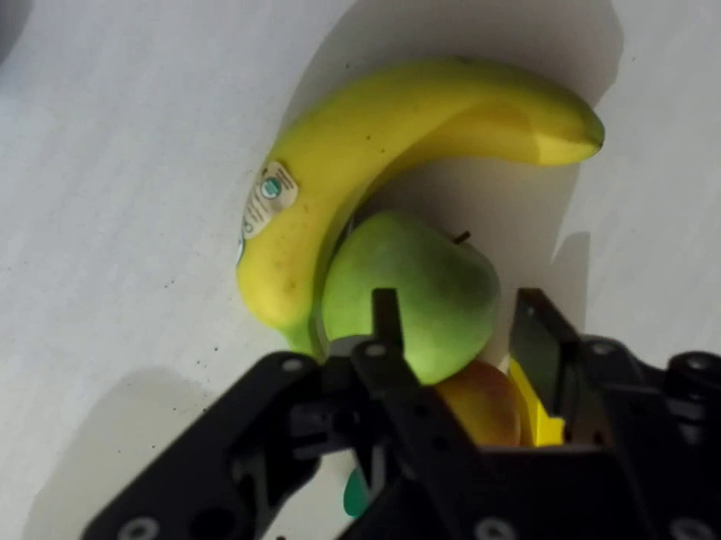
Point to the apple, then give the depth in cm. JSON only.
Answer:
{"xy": [427, 307], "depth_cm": 20.2}

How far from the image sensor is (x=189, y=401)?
0.821 feet

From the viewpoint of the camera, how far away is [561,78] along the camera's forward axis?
25.9 cm

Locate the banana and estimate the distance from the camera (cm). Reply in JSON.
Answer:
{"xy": [314, 188], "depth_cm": 20.8}

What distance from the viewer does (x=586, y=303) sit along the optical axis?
0.294m

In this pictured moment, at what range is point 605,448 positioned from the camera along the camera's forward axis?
9.4 centimetres

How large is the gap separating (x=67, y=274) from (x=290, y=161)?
0.104 m

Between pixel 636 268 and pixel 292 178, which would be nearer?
pixel 292 178

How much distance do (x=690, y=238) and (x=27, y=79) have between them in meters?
0.323

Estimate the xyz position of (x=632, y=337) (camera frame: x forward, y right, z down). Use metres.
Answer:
(0.309, 0.152, 0.038)

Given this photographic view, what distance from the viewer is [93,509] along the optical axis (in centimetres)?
25.1

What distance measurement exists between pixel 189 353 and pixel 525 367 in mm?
150

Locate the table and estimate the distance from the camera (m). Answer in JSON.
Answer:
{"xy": [96, 247], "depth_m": 0.225}

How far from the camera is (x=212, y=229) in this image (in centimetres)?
23.5

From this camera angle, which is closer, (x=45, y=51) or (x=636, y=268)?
(x=45, y=51)

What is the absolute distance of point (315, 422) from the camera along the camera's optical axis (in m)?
0.116

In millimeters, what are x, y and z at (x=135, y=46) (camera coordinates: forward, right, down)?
(211, -86, -86)

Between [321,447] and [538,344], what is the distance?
0.221 feet

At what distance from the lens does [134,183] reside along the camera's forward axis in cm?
22.3

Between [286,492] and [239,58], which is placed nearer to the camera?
[286,492]
